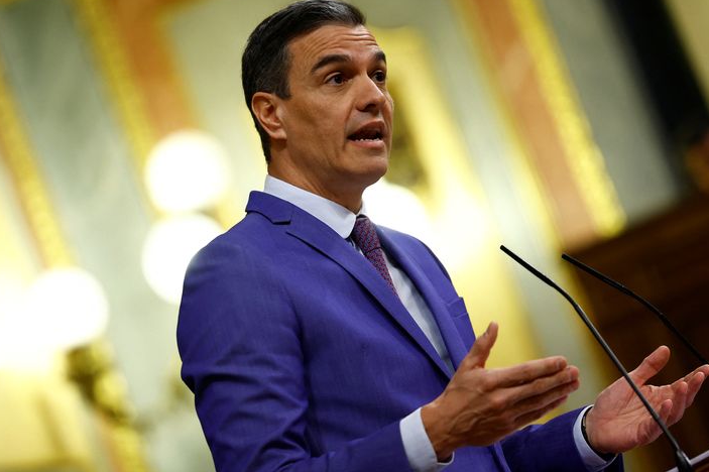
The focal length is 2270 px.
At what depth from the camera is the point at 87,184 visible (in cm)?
1130

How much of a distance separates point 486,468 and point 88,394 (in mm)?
6793

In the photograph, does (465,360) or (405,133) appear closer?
(465,360)

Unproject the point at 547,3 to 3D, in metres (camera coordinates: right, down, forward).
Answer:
(0.94, -1.13, 11.06)

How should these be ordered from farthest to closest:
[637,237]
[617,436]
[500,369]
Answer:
[637,237]
[617,436]
[500,369]

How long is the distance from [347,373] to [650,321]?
6665 millimetres

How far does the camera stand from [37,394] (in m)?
10.4

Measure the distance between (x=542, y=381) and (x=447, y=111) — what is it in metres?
8.22

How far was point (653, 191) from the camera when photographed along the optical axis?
35.4 feet

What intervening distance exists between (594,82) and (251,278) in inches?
308

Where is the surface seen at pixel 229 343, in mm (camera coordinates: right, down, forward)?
(-174, 149, 3159)

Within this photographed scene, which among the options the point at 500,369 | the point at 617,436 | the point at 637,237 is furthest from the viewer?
the point at 637,237

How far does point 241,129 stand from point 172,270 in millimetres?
1563

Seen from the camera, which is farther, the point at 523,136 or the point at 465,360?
the point at 523,136

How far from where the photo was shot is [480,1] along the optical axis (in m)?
11.1

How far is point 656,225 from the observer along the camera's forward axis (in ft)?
32.7

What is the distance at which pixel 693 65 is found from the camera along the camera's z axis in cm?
1088

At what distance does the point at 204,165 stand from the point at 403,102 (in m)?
1.11

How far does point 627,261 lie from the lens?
1000cm

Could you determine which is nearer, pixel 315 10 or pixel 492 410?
pixel 492 410

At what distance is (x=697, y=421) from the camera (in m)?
9.30

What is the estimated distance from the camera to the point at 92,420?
35.5ft

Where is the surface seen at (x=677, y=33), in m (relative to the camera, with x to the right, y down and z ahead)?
(1.55, -0.97, 10.94)
